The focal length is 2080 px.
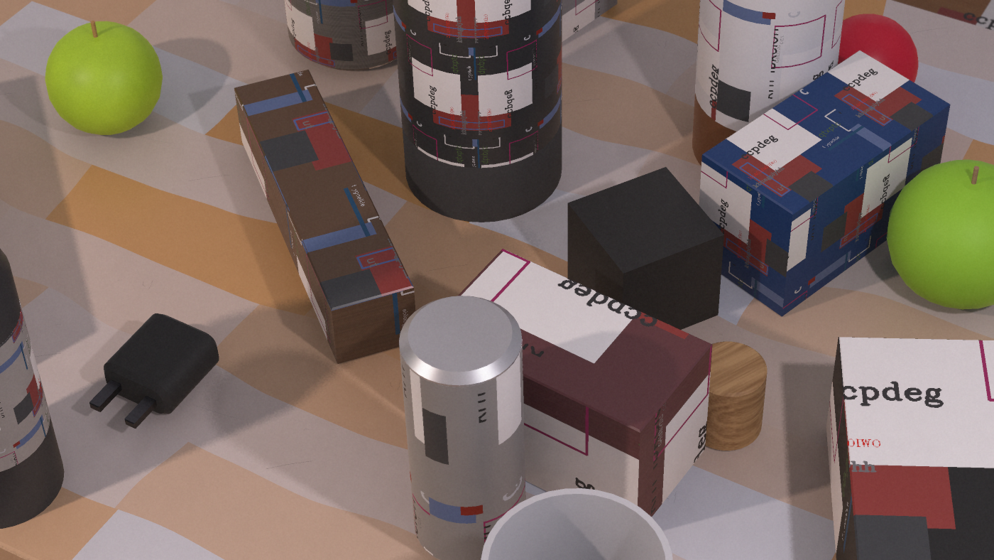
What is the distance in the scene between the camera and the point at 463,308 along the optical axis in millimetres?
905

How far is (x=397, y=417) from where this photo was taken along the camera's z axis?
40.91 inches

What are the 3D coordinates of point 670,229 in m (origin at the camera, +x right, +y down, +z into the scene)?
(0.087, -0.025, 1.046)

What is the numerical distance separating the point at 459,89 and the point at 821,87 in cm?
19.1

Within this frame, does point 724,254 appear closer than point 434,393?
No

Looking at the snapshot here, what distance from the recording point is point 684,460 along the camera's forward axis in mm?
998

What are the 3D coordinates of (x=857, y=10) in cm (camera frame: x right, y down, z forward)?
(21.8, -16.3, 126.2)

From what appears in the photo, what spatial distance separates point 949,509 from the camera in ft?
2.972

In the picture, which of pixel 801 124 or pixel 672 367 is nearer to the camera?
pixel 672 367

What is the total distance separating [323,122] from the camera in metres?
1.137

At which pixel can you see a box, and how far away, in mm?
(601, 386), 948 mm

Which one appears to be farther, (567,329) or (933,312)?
(933,312)

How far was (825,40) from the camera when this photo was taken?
1088mm

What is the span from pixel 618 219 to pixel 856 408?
0.171 metres

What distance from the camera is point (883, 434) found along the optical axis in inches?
36.89

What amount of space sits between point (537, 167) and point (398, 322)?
0.127 meters

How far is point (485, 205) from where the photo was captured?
112.9 centimetres

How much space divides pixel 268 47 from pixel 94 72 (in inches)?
5.18
